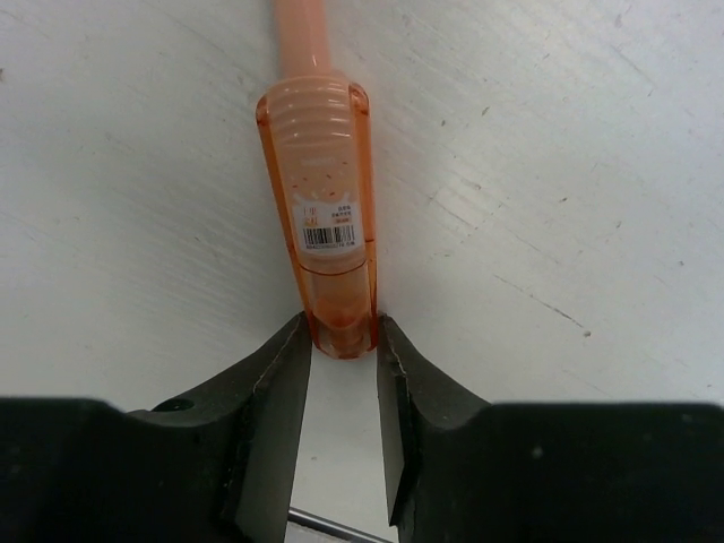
Question: Tell me: pixel (675, 371) or pixel (339, 102), which is nearer the camera? Tell me briefly.
Answer: That's pixel (339, 102).

Question: Tell me: pixel (261, 286) or pixel (557, 33), which is nearer the camera? Tell me briefly.
Answer: That's pixel (557, 33).

Question: Checking: how far is pixel (36, 88) from my camera right now? Tell me briefly.
Answer: Approximately 11.0 centimeters.

Question: From where this photo was taken, how far away is pixel (252, 171)? Tell me briefly.
Answer: Looks like 12.1 centimeters.

Question: How far does pixel (455, 63) lie from the point of view of this shot? Tell me briefly.
Answer: Its depth is about 10.5 centimeters.

